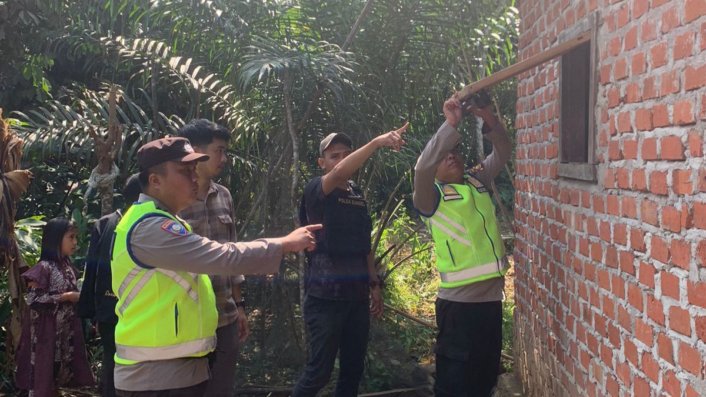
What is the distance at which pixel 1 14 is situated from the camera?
6.45 metres

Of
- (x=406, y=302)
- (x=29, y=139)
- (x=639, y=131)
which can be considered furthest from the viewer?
(x=406, y=302)

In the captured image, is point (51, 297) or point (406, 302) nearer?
point (51, 297)

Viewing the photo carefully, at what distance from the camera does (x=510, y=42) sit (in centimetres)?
485

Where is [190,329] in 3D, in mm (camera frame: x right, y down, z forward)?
(-645, 518, 2469)

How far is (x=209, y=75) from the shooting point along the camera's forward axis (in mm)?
5348

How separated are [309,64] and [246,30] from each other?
868mm

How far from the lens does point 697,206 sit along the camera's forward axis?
5.38ft

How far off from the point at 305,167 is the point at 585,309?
112 inches

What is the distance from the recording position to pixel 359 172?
5.29 metres

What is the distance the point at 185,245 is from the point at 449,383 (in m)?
1.88

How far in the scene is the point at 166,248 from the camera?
7.75ft

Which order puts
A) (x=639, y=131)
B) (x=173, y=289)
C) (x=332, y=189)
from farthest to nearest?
(x=332, y=189) → (x=173, y=289) → (x=639, y=131)

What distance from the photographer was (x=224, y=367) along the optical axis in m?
3.31

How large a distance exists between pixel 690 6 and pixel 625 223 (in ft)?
2.53

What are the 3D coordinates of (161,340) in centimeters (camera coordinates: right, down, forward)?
(-74, 55, 241)

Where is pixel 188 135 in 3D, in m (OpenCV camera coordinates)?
(-0.89, -0.34, 3.35)

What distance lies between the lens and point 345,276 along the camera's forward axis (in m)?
3.70

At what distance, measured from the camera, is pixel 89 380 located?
4.45m

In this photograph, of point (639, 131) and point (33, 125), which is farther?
point (33, 125)

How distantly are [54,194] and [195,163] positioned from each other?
4556 millimetres

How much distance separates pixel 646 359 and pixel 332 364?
6.77 ft

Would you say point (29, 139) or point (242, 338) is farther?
point (29, 139)
